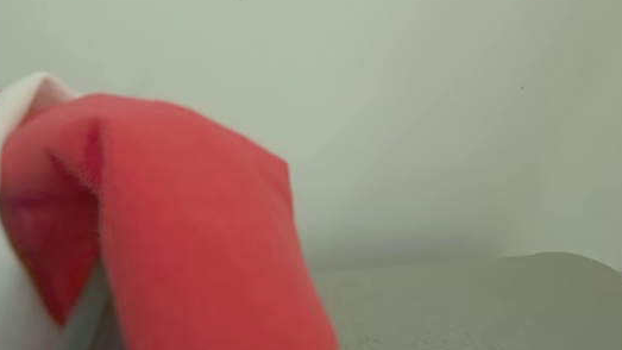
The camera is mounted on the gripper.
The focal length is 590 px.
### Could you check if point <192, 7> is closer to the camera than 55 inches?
yes

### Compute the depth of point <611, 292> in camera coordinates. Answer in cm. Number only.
88.0

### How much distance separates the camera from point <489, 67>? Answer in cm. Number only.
85.2

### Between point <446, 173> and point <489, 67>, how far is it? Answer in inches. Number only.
6.3

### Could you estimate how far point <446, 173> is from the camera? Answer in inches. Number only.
36.5

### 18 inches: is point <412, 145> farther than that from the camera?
yes

